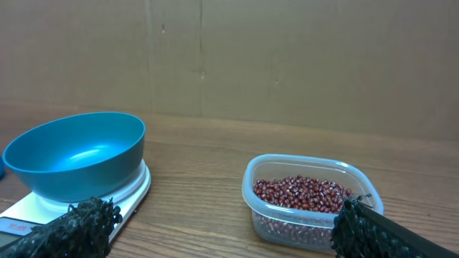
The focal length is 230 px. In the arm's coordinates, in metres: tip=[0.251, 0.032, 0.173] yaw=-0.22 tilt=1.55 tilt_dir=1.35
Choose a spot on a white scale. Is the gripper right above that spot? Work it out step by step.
White scale: at (36, 211)
Going straight down, the gripper lands: below the picture
Offset right in the picture ≈ -0.243 m
Offset up in the picture ≈ 0.151 m
Picture right, in the arm's axes = (cos(yaw), sin(yaw)) = (cos(-0.22), sin(-0.22)) = (0.976, -0.218)
Picture up, in the arm's axes = (-sin(yaw), cos(yaw)) = (0.218, 0.976)
Move = offset right * picture right + offset up * picture up = -0.243 * (0.976, -0.218) + 0.151 * (0.218, 0.976) = (-0.204, 0.200) m
Target = tip + move = (0.251, 0.032) + (-0.204, 0.200) = (0.047, 0.232) m
Distance to move = sqrt((-0.204)^2 + 0.200^2) = 0.286 m
Lined up (within 0.02 m)? 0.286 >= 0.02, so no
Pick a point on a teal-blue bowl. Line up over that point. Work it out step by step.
Teal-blue bowl: at (74, 158)
Going straight down, the gripper lands: below the picture
Offset right in the picture ≈ -0.241 m
Offset up in the picture ≈ 0.238 m
Picture right, in the arm's axes = (cos(yaw), sin(yaw)) = (cos(-0.22), sin(-0.22)) = (0.976, -0.218)
Picture up, in the arm's axes = (-sin(yaw), cos(yaw)) = (0.218, 0.976)
Move = offset right * picture right + offset up * picture up = -0.241 * (0.976, -0.218) + 0.238 * (0.218, 0.976) = (-0.183, 0.285) m
Target = tip + move = (0.251, 0.032) + (-0.183, 0.285) = (0.068, 0.317) m
Distance to move = sqrt((-0.183)^2 + 0.285^2) = 0.339 m
Lined up before moving (within 0.02 m)? 0.339 >= 0.02, so no
